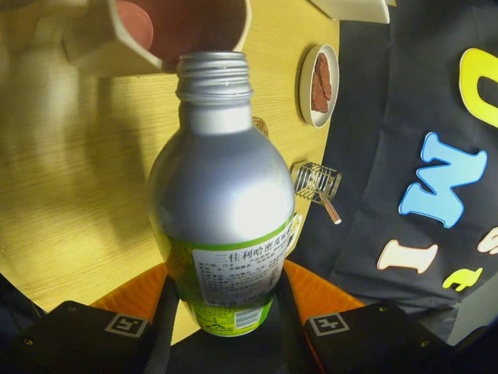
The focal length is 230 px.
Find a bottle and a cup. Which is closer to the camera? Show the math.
Bottle: pixel (220, 177), depth ≈ 7.4 cm
Cup: pixel (164, 11), depth ≈ 15.0 cm
Compare the depths: 7.4 < 15.0
Answer: bottle
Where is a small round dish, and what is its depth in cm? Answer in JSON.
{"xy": [311, 115], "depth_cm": 43.6}
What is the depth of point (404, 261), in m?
0.65
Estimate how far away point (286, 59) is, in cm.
35.7
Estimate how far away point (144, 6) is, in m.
0.15
